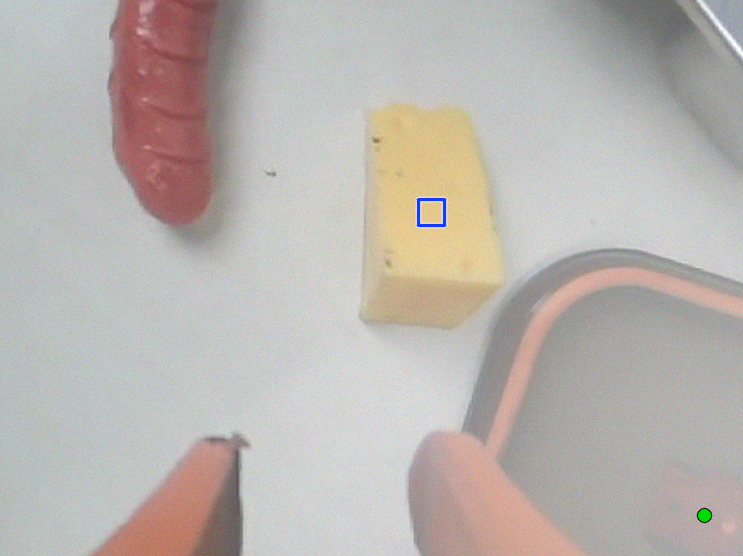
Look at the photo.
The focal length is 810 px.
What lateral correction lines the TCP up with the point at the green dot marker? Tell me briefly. About 0.123 m to the right, I think.
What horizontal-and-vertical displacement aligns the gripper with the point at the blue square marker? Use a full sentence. Move 0.028 m to the right and 0.008 m up to align with the point at the blue square marker.
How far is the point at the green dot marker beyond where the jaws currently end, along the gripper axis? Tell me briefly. About 0.126 m, forward only.
